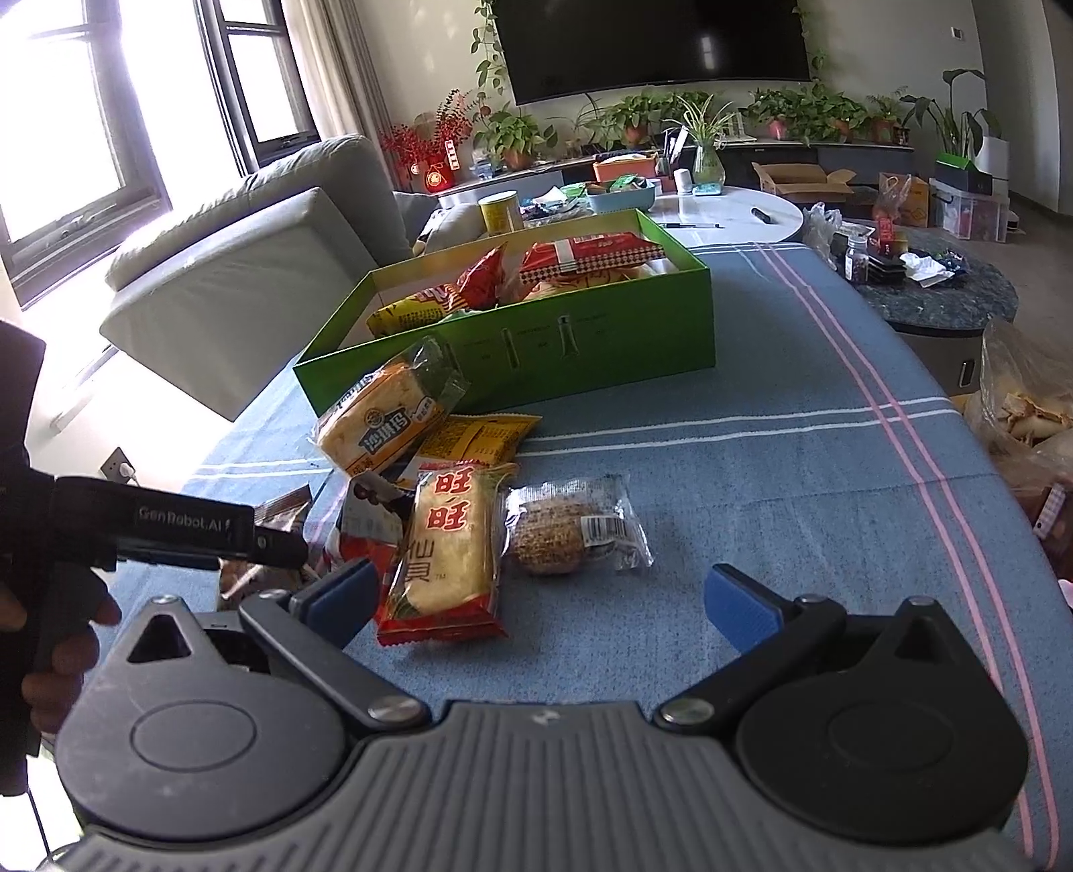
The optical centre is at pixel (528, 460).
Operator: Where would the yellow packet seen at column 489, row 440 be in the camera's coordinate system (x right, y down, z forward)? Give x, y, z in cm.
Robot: (-2.8, -0.2, 27.7)
